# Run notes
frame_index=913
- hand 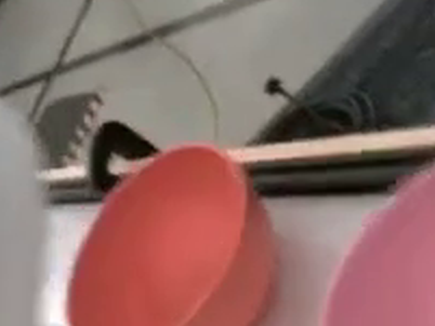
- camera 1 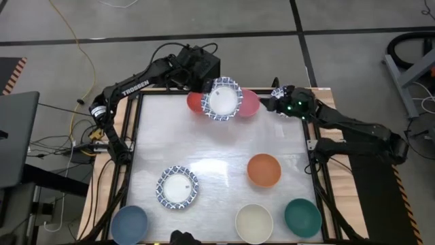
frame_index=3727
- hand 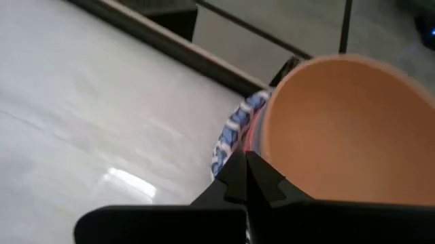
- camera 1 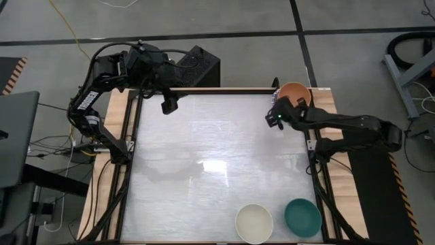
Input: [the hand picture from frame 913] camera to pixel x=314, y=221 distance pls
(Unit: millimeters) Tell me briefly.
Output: The range from the camera to pixel x=314, y=221 is 470 mm.
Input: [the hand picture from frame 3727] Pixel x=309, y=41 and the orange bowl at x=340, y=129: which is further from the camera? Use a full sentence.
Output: Seen from the camera, of pixel x=309, y=41 and the orange bowl at x=340, y=129 the further one is pixel x=309, y=41.
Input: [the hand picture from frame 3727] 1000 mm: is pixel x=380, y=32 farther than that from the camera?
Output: Yes
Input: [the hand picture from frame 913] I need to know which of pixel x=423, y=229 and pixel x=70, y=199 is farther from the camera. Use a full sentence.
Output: Of pixel x=423, y=229 and pixel x=70, y=199, the one with the larger depth is pixel x=70, y=199.
